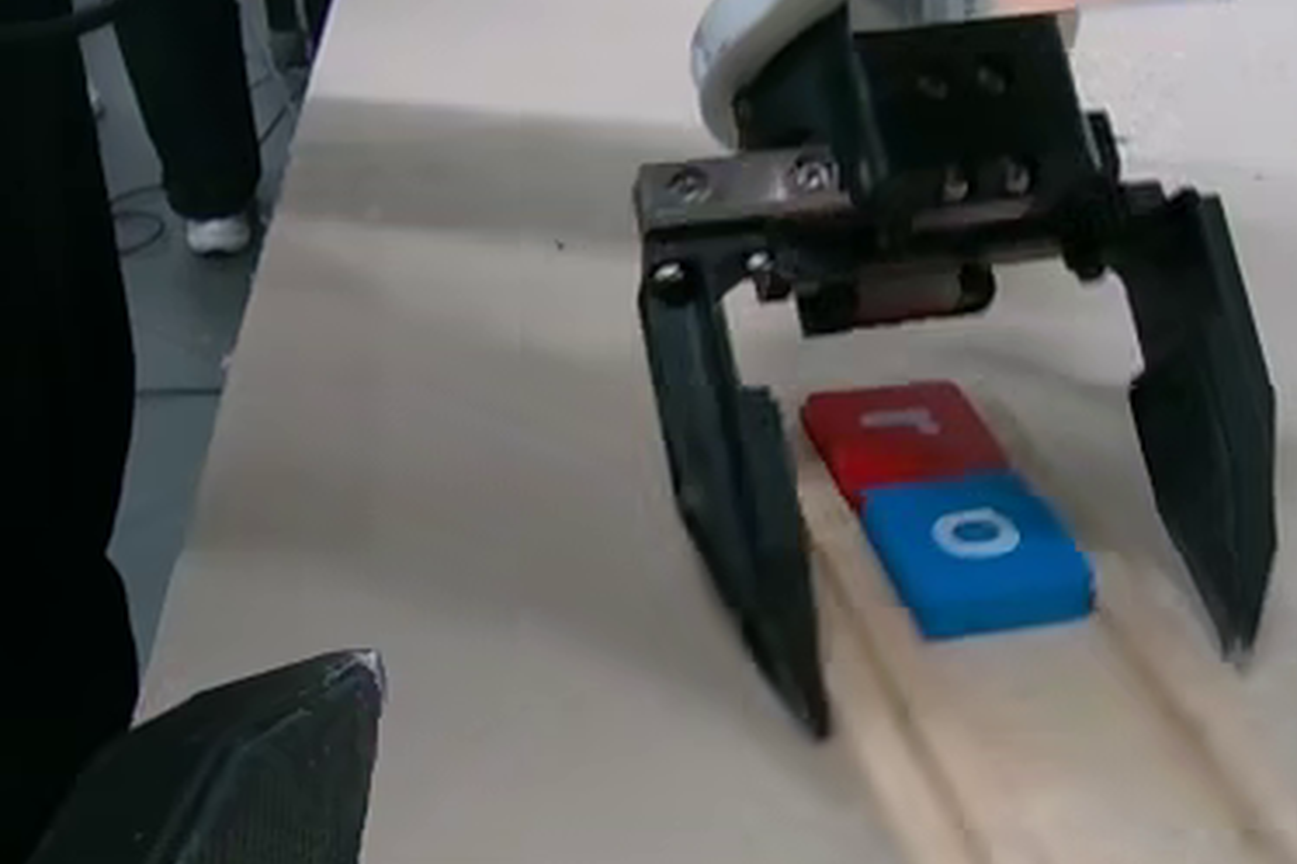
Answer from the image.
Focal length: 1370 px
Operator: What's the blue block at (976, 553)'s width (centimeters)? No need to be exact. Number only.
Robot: 3
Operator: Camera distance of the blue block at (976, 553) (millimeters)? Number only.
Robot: 224
